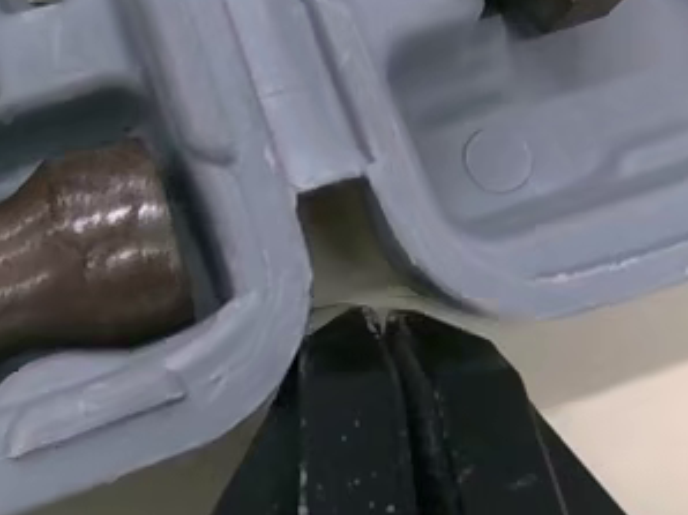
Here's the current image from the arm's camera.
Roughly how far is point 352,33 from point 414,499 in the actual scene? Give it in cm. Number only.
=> 4.9
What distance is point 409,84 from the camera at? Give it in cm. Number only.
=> 9.9
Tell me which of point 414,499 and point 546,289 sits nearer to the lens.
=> point 414,499
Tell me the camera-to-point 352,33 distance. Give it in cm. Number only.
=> 9.3
